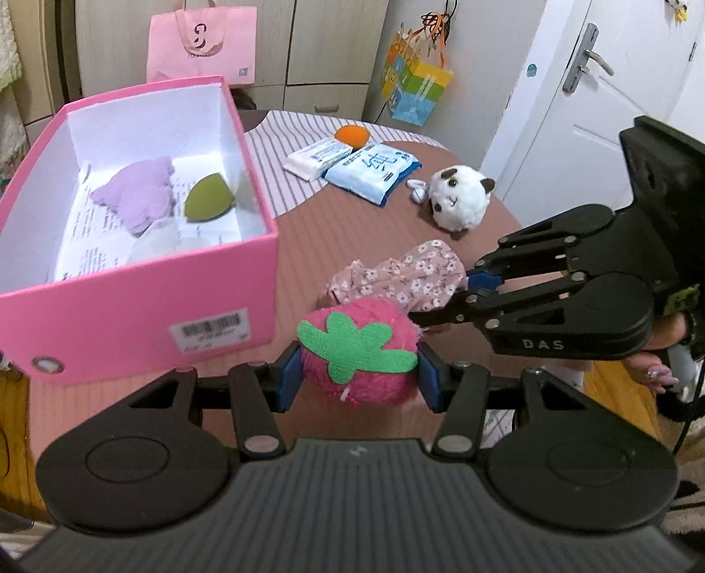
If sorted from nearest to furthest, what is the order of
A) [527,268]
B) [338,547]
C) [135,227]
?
[338,547]
[527,268]
[135,227]

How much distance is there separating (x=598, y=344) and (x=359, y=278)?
0.137 m

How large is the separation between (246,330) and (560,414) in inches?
7.29

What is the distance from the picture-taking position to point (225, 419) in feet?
0.617

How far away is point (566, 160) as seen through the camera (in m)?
0.833

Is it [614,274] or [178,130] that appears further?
[178,130]

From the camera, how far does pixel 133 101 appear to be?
0.269m

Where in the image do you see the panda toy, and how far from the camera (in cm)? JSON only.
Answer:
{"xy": [458, 200], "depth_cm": 32.1}

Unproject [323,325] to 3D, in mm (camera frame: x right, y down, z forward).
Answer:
(-15, 25, 151)

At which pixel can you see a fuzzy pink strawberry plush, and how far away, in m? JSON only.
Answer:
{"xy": [358, 353], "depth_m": 0.139}

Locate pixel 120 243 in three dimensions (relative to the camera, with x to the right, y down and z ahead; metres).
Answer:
(-0.223, -0.027, 0.254)

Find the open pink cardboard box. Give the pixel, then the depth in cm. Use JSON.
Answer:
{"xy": [146, 303], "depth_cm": 14.3}

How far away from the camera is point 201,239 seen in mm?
276

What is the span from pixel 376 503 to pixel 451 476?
0.60 inches

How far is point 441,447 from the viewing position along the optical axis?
5.9 centimetres

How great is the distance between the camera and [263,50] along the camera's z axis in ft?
2.799

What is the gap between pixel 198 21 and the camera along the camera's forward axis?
0.625 m

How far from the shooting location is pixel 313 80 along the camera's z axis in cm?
103.0

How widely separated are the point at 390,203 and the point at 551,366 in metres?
0.249

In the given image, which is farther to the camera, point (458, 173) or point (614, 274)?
point (458, 173)
